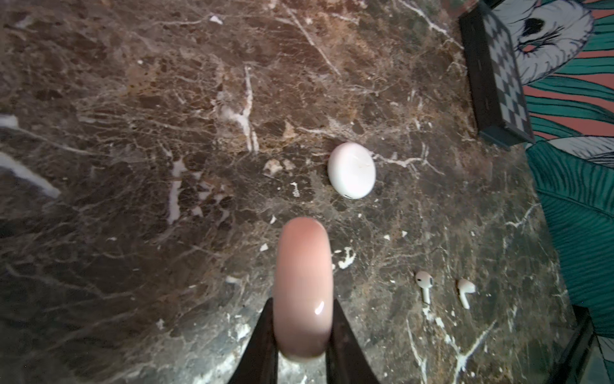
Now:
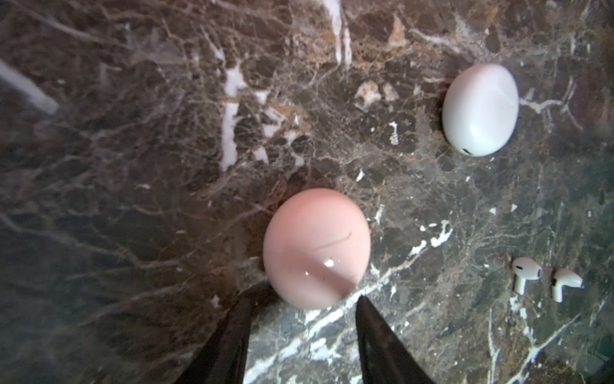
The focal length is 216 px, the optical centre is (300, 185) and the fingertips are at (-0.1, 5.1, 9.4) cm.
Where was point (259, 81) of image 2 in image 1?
[195, 166]
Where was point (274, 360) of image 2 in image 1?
[212, 376]
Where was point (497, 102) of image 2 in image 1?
[356, 164]
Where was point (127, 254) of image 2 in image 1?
[93, 289]
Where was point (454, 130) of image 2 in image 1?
[336, 184]
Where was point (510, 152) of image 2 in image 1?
[389, 194]
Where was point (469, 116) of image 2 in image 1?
[340, 175]
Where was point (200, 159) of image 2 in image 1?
[153, 217]
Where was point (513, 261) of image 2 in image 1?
[415, 276]
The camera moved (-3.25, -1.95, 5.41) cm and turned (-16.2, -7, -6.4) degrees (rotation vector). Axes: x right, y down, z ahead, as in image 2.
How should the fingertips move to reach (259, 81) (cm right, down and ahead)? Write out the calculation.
Match in image 1: (195, 166)
Lens distortion: small
Without the rotation = (195, 166) rotated by (16.2, 7, 6.4) degrees = (226, 93)
Parallax in x = 226 - 259 = -33 px
Pixels from centre = 226 - 300 = -74 px
Depth = (focal length * move right - pixels from centre * move ahead) / parallax = (216 * (-3.25) - (-74) * 5.41) / (-33) = (-702 - (-400.34)) / (-33) = -301.66 / (-33) = 9.1 cm
Right of the camera ≈ -1.7 cm
Down from the camera ≈ -4.1 cm
From the fingertips = (right, down, depth) - fingertips = (-1.7, -4.1, 9.1) - (-0.1, 5.1, 9.4) = (-1.6, -9.2, -0.3) cm
Between the fingers? no
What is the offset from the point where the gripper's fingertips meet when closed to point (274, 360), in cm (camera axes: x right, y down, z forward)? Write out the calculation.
Match in image 1: (212, 376)
Lens distortion: small
Without the rotation = (212, 376) rotated by (16.2, 7, 6.4) degrees = (240, 275)
Parallax in y = 275 - 360 = -85 px
Pixels from centre = 275 - 185 = 90 px
Depth = (focal length * move down - pixels from centre * move ahead) / parallax = (216 * (-1.95) - 90 * 5.41) / (-85) = (-421.2 - 486.9) / (-85) = -908.1 / (-85) = 10.7 cm
Right of the camera ≈ -1.3 cm
Down from the camera ≈ 8.1 cm
From the fingertips = (right, down, depth) - fingertips = (-1.3, 8.1, 10.7) - (-0.1, 5.1, 9.4) = (-1.2, 3.0, 1.3) cm
Between the fingers? no
